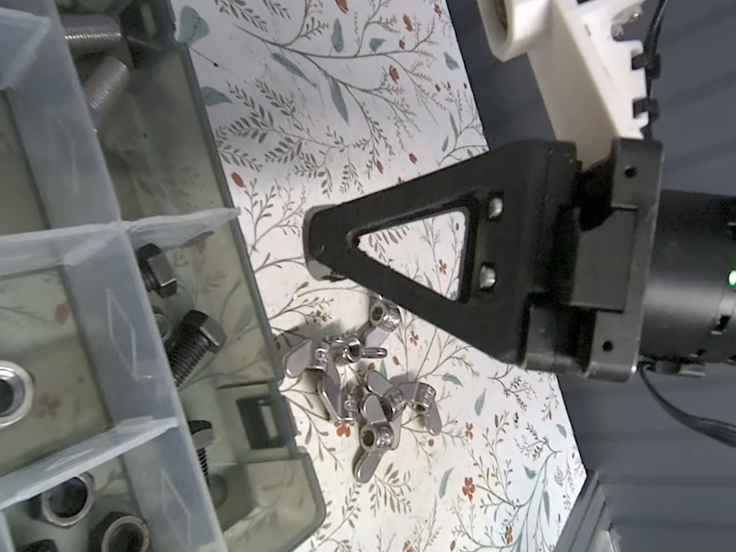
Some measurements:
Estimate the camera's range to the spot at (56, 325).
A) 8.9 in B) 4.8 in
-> A
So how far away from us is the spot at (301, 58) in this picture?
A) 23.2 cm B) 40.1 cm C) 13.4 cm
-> B
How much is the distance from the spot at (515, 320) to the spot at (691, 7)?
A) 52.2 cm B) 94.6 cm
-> A
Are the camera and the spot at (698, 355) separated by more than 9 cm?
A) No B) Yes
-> B
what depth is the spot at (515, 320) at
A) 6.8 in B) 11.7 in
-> A
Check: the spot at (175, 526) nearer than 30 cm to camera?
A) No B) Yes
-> B
